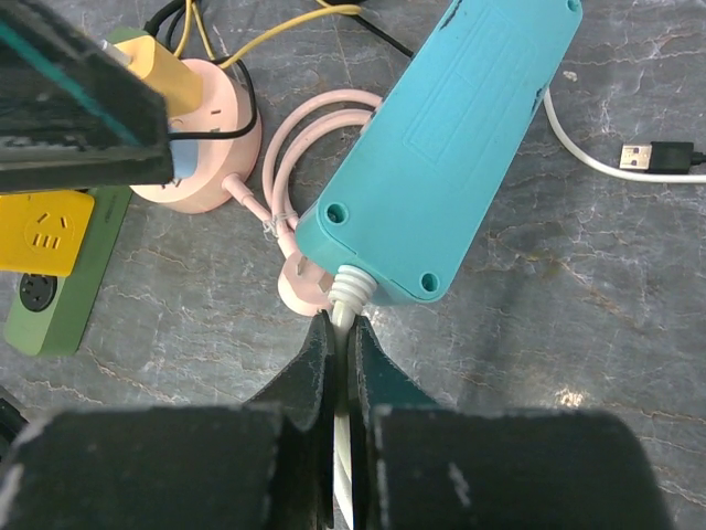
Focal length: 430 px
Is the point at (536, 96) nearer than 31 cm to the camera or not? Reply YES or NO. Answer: YES
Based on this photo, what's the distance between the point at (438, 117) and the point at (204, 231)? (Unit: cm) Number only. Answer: 20.5
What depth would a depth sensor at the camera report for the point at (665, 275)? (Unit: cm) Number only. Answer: 20.3
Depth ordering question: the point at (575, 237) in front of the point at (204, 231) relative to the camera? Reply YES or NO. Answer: YES
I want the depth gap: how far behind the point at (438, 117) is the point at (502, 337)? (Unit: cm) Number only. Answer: 7.9
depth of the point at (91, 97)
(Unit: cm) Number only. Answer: 8.2
